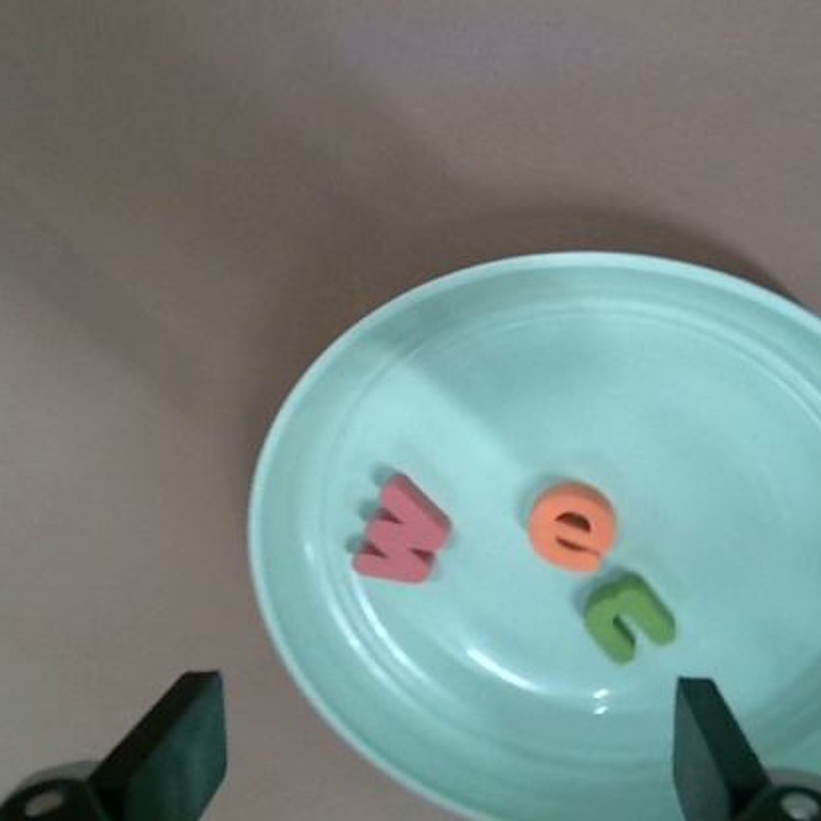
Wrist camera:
Measured from the fingertips, the blue plate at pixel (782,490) is 0.107 meters away.
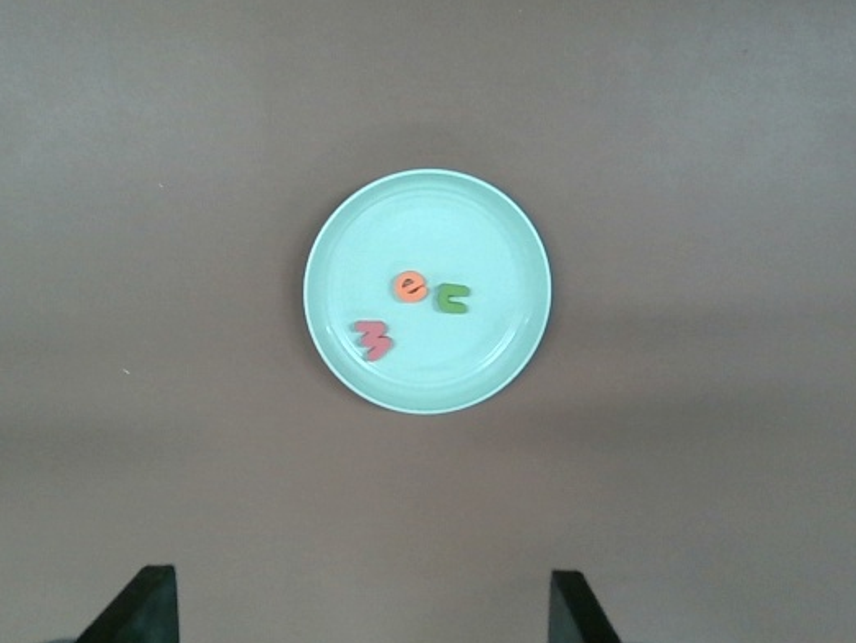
Measured from the fingertips, the blue plate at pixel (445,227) is 0.388 meters away.
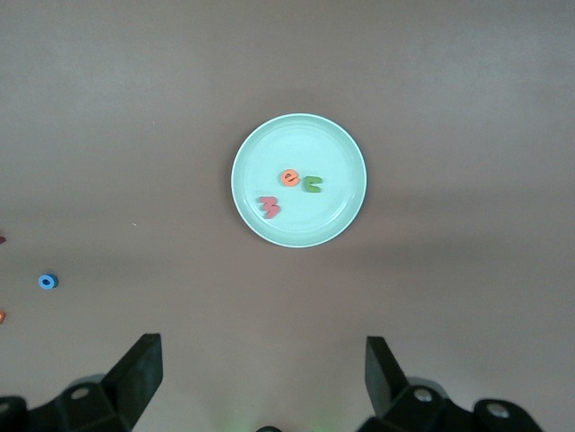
Measured from the fingertips, the blue plate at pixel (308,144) is 0.392 meters away.
